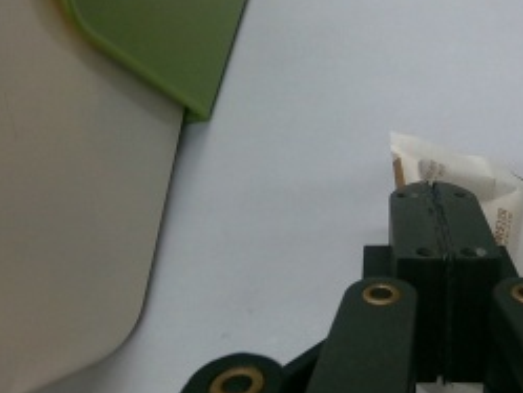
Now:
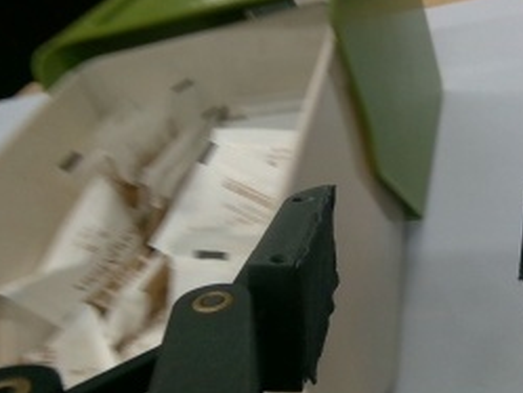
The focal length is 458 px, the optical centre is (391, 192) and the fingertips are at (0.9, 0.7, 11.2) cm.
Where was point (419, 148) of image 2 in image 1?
[194, 30]
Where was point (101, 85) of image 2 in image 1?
out of view
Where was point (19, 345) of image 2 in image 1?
out of view
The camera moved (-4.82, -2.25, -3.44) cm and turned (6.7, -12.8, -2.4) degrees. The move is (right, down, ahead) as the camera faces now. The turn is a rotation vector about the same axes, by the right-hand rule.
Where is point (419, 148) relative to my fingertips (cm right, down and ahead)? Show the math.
Match in image 1: (194, 30)
Lens distortion: small
Without the rotation = (194, 30) rotated by (-6.7, 12.8, 2.4) degrees = (316, 91)
Disparity in x = 316 - 419 = -103 px
Pixels from centre = 316 - 391 = -75 px
Depth = (focal length * move right - pixels from centre * move ahead) / disparity = (458 * (-4.82) - (-75) * (-3.44)) / (-103) = (-2207.56 - 258) / (-103) = -2465.56 / (-103) = 23.9 cm
Right of the camera = (x - centre x) * depth / focal length = (419 - 391) * 23.9 / 458 = 1.5 cm
Down from the camera = (y - centre y) * depth / focal length = (148 - 192) * 23.9 / 458 = -2.3 cm
Offset = (right, down, depth) - fingertips = (1.5, -2.3, 23.9) - (0.9, 0.7, 11.2) = (0.6, -3.0, 12.7) cm
Between the fingers? no
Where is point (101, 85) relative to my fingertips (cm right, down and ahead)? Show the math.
Match in image 1: out of view, so can't triangulate
Estimated depth: about 20.7 cm
Right of the camera = (x - centre x) * depth / focal length = (101 - 391) * 20.7 / 458 = -13.1 cm
Down from the camera = (y - centre y) * depth / focal length = (85 - 192) * 20.7 / 458 = -4.8 cm
Offset = (right, down, depth) - fingertips = (-13.1, -4.8, 20.7) - (0.9, 0.7, 11.2) = (-14.0, -5.5, 9.5) cm
Between the fingers? no
